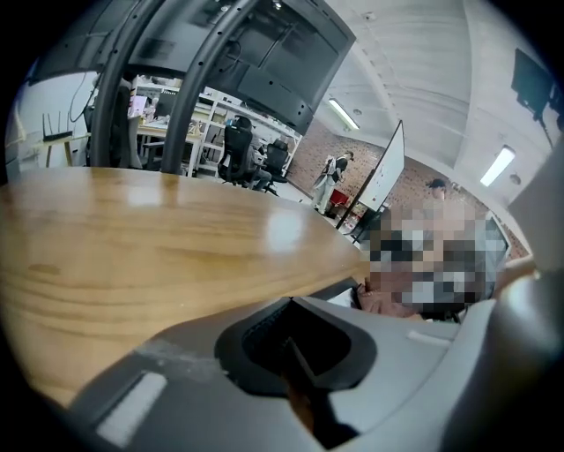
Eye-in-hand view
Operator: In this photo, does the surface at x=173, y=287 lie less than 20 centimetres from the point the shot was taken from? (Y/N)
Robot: Y
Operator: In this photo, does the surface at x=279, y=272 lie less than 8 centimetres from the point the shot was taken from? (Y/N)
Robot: N
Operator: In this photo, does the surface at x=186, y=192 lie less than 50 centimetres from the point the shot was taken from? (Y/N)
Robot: Y
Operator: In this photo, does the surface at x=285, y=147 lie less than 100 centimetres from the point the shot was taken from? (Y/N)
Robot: N
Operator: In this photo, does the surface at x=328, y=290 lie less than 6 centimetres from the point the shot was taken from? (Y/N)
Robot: N
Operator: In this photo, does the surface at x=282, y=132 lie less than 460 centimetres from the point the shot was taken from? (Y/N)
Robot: Y
